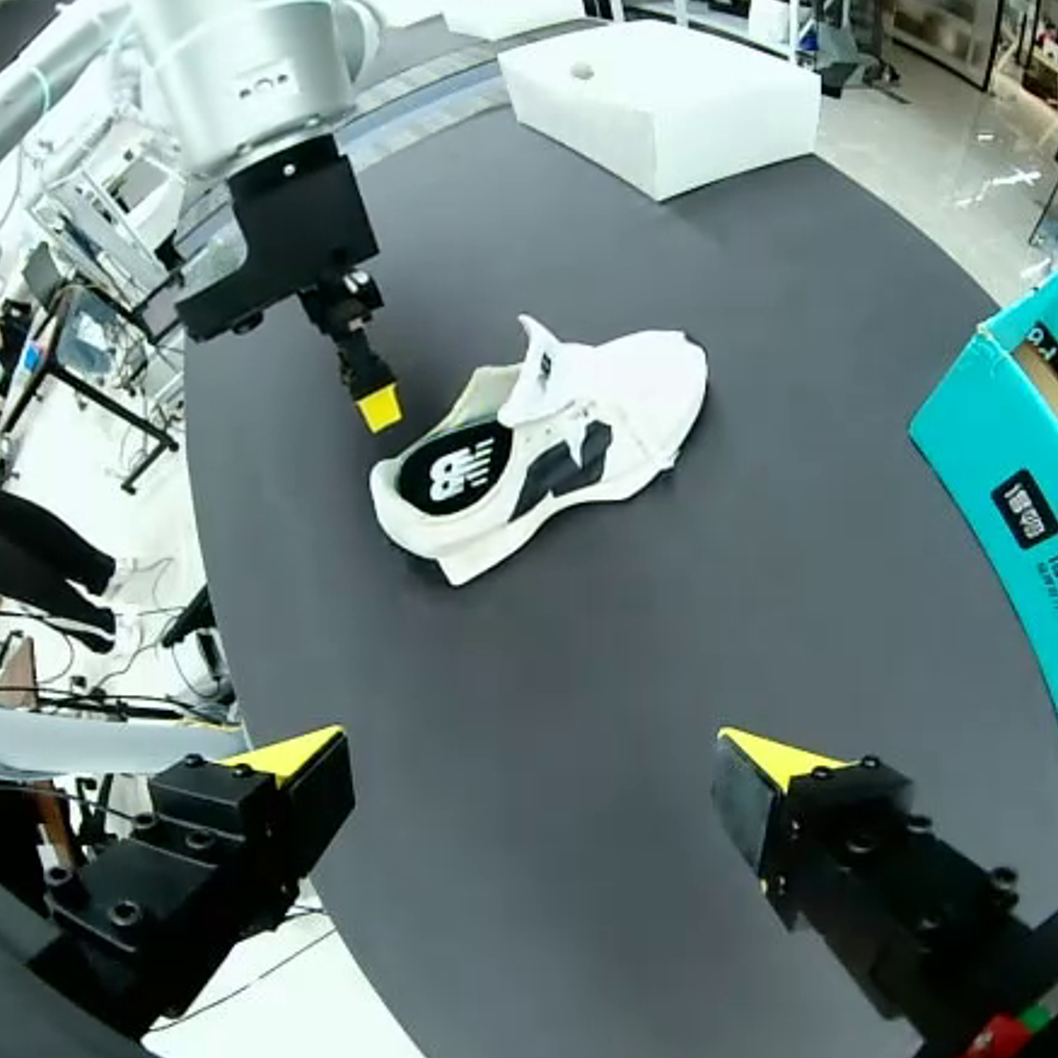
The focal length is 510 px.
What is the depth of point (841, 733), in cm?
31.7
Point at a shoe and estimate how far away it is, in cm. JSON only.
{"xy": [571, 428], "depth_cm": 34.7}
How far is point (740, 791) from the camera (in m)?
0.09
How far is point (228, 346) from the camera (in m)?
0.60
